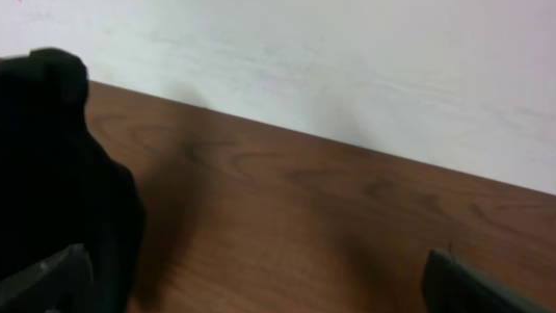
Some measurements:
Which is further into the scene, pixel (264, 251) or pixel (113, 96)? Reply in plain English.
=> Pixel (113, 96) is deeper.
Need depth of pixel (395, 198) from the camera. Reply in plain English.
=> Looks like 574 millimeters.
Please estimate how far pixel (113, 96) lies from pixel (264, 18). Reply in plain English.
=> Roughly 376 millimeters.
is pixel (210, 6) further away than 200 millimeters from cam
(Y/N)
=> Y
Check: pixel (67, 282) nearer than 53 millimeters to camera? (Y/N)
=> N
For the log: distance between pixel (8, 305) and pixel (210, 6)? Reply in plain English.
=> My estimate is 517 millimeters.
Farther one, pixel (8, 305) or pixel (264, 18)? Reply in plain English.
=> Pixel (264, 18) is more distant.
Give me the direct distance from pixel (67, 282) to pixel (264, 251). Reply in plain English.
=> Just about 431 millimeters.
